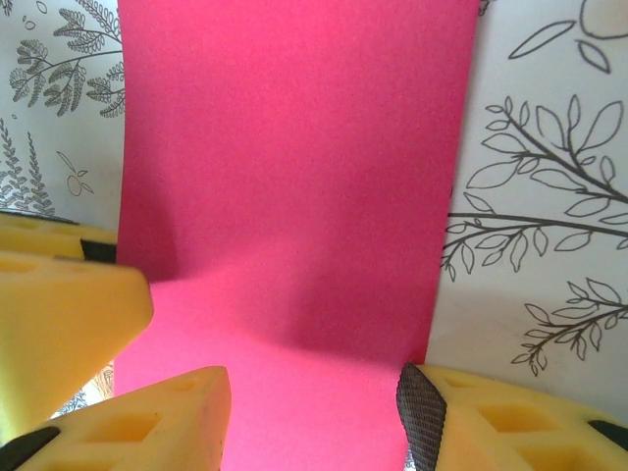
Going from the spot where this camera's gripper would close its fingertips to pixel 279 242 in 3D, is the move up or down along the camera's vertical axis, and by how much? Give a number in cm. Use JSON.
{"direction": "up", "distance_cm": 3.4}

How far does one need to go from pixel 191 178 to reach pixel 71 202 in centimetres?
7.2

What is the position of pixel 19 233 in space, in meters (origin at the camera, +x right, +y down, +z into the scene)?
(-0.087, -0.001, 0.110)

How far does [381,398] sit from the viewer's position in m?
0.10

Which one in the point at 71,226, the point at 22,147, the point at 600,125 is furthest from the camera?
the point at 22,147

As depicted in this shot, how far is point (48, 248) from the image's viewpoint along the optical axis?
0.11 meters

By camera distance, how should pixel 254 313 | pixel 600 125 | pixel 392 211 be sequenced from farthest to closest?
pixel 254 313
pixel 392 211
pixel 600 125

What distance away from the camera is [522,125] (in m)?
0.07

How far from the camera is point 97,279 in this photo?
0.09m

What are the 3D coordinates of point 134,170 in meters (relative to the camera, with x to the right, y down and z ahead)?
(-0.055, -0.020, 0.115)

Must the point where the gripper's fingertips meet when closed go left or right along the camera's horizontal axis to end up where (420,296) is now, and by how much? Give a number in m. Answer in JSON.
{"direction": "right", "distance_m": 0.022}

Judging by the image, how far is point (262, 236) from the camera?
0.10 m

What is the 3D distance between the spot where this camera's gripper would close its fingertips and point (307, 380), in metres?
0.01

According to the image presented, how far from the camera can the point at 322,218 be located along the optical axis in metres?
0.09

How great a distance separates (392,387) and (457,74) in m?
0.07

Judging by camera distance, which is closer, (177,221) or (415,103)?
(415,103)

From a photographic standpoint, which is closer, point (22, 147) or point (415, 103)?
point (415, 103)

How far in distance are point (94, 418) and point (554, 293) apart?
8.5 centimetres

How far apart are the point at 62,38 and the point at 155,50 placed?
46 millimetres

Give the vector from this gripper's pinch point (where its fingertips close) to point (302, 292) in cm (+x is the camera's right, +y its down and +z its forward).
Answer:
(-0.5, -2.1, 0.5)

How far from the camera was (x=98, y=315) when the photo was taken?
8.6 centimetres

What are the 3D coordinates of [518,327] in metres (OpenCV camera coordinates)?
(0.040, 0.018, 0.075)

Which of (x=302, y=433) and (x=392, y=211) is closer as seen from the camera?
(x=392, y=211)

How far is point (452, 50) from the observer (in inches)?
2.66

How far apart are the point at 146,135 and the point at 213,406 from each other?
0.08 meters

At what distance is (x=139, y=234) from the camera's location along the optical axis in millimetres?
120

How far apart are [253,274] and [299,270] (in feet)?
0.05
